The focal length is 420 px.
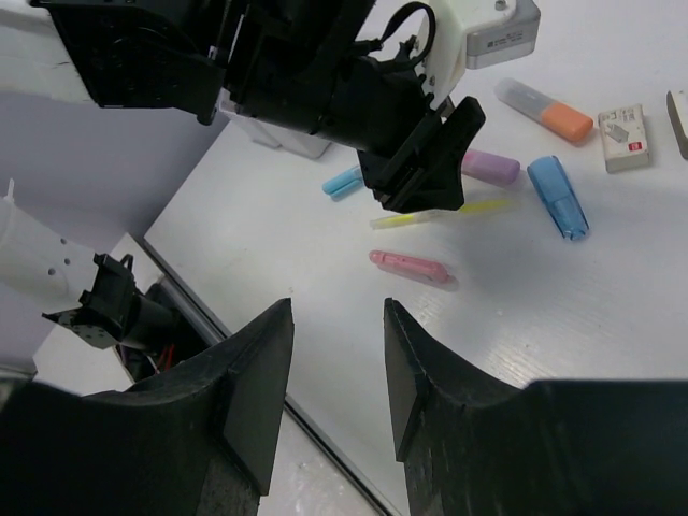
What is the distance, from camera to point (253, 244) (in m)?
0.559

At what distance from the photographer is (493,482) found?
1.60 inches

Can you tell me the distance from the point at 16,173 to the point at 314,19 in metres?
0.640

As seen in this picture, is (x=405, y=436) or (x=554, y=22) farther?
(x=554, y=22)

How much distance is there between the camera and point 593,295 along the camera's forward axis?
0.310 metres

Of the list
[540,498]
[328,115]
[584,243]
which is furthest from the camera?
[584,243]

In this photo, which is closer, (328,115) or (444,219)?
(328,115)

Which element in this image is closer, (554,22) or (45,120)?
(554,22)

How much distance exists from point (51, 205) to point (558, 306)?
0.739 meters

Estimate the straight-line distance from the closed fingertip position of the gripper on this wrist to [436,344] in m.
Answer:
0.056

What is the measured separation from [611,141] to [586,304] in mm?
137

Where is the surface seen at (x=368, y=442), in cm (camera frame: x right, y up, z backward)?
(1.2, -15.7, -35.2)

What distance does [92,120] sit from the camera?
2.181ft

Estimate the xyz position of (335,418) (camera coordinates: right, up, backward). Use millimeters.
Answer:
(-16, -147, -378)

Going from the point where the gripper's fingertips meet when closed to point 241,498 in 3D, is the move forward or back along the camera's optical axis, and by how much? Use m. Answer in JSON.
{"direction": "back", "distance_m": 0.066}

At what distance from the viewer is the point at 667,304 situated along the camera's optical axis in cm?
28.3

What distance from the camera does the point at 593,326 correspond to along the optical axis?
0.300 meters

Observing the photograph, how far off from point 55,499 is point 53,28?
229mm

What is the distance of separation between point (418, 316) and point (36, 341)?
721 millimetres

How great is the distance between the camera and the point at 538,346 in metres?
0.314

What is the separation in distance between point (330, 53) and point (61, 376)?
0.708 meters

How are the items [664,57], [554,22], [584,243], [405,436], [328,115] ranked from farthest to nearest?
[554,22] > [664,57] > [584,243] > [328,115] > [405,436]

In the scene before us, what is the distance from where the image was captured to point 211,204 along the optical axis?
66.3 cm

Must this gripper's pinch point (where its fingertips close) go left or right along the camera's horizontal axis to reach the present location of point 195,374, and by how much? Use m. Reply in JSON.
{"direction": "left", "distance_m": 0.025}

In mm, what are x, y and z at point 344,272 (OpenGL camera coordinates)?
(-9, -19, -451)

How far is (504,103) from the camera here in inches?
17.22

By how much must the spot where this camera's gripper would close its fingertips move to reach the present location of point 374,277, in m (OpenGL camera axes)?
(0.027, -0.004, -0.277)
